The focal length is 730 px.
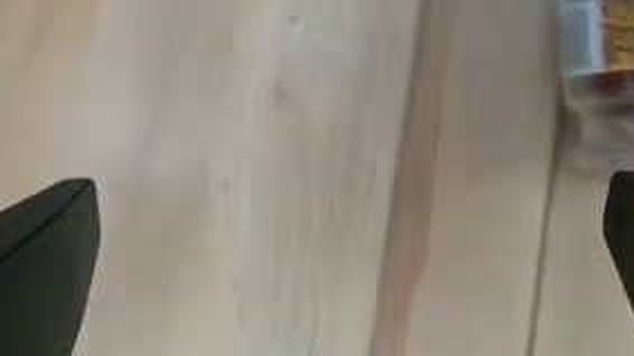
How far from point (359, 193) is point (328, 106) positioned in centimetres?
2.5

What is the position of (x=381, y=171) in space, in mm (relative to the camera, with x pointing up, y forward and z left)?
(2, 203, -18)

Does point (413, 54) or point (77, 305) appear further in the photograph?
point (413, 54)

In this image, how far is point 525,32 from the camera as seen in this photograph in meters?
0.206

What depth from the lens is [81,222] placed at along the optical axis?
101 mm

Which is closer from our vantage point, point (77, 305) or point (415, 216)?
point (77, 305)

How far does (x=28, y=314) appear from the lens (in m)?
0.087

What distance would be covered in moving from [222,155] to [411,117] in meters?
0.053

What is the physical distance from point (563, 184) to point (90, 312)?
13.4 cm

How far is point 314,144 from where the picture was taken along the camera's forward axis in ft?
0.660

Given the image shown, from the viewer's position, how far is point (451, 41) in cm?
20.4

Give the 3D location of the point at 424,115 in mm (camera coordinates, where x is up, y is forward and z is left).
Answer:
(18, 204, -30)

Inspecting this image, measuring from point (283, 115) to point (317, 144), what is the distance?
0.012 meters

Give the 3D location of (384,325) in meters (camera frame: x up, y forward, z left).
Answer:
(-0.040, 0.205, -0.018)

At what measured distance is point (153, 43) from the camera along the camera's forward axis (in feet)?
0.642

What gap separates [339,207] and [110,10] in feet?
0.270

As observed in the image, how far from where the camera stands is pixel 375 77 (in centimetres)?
20.2

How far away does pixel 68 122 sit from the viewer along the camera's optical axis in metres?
0.194

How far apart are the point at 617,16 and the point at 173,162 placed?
0.119m

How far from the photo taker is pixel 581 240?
8.23 inches

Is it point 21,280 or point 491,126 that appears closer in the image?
point 21,280
